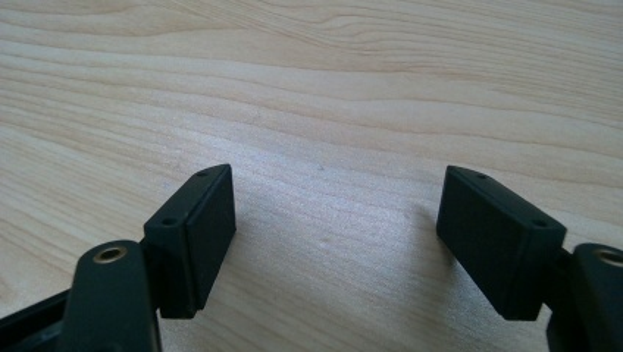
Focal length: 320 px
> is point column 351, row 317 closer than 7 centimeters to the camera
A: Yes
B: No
B
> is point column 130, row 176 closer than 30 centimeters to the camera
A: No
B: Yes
B
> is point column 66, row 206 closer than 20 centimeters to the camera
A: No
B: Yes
B
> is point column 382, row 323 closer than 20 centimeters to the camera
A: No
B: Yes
B
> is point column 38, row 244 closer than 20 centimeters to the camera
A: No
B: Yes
B
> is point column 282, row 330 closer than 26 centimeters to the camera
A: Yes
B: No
A
